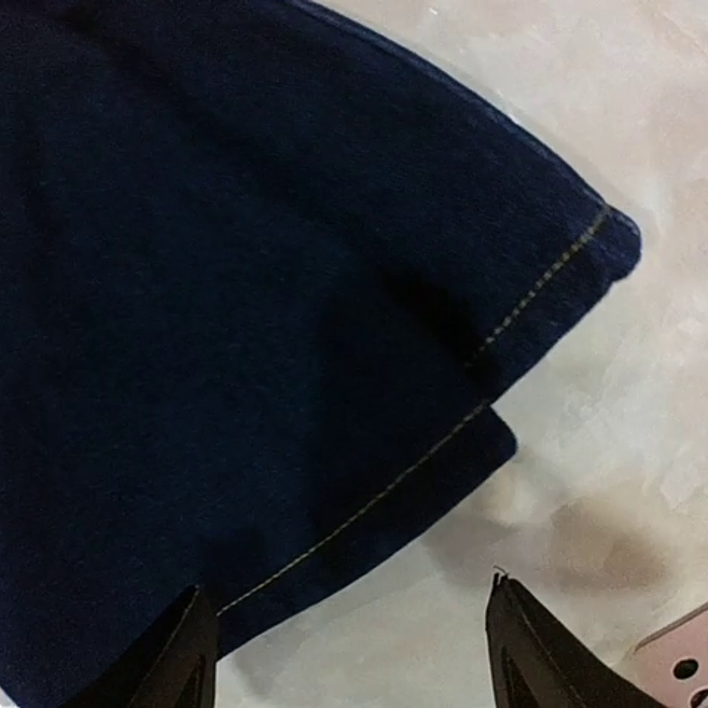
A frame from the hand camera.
**Question:** In gripper-forward terms, how far away is the blue cloth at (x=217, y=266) from the tips in metres? No need to be exact. Answer in a sentence.
**Answer:** It's 0.05 metres.

**Question:** Which direction, left or right, aligns the end effector with the blue cloth? Tell me briefly.
**Answer:** Left, that's it.

**Question:** wrist view, fingers at the blue cloth, up or down? Answer in a sentence.
**Answer:** Go up to aim at the blue cloth.

